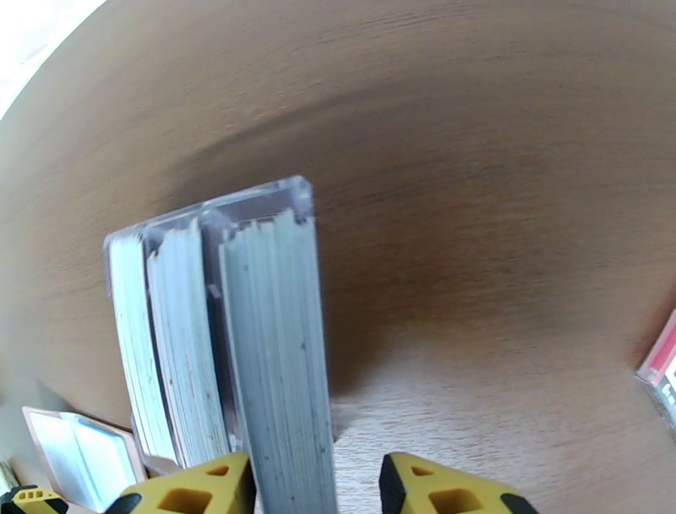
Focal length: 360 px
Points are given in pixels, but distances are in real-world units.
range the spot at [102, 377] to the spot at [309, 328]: 0.206m.
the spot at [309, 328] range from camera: 0.073m.
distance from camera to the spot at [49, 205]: 0.208m.
